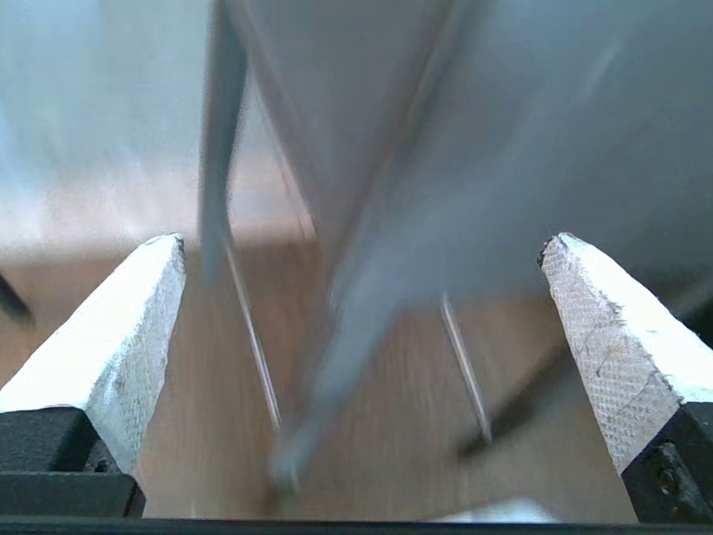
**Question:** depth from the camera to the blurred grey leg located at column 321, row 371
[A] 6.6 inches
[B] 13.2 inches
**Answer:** B

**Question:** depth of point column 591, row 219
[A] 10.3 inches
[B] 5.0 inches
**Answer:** A

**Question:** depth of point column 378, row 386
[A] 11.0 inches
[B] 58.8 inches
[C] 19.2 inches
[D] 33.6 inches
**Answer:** D

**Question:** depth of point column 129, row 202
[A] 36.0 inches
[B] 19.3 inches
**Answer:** A

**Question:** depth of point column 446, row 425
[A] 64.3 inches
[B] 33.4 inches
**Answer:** B

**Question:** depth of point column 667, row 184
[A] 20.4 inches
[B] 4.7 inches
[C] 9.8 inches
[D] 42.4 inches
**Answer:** C

